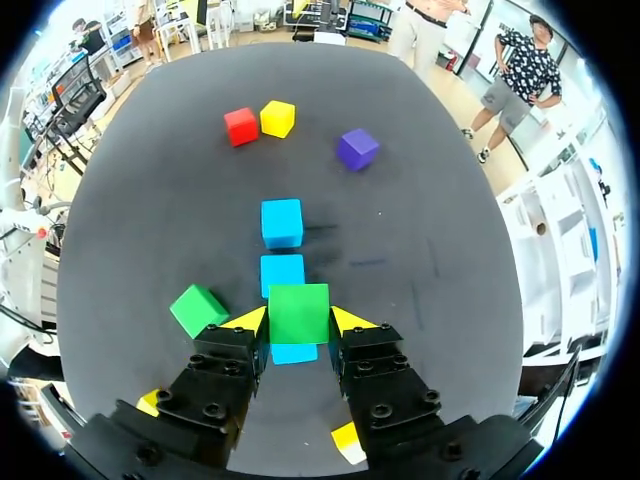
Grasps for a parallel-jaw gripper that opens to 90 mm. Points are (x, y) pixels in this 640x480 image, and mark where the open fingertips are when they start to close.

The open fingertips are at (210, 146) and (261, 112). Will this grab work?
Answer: Yes

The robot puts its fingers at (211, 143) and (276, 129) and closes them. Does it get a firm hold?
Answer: No

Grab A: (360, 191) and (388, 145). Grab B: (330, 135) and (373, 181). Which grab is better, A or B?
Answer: B

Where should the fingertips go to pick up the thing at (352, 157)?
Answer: [[339, 136], [374, 173]]

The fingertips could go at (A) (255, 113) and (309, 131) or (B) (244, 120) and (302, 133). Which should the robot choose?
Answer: A

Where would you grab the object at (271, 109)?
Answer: [[256, 113], [304, 135]]

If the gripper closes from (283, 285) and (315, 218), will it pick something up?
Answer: No

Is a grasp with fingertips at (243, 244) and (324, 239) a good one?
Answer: Yes

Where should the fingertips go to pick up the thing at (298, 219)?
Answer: [[252, 232], [313, 226]]

